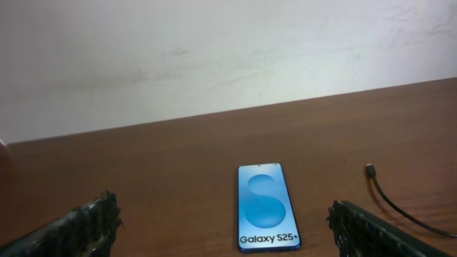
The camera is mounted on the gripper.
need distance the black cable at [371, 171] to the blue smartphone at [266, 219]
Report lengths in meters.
0.191
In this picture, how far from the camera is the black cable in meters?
0.361
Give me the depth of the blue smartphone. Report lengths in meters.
0.302
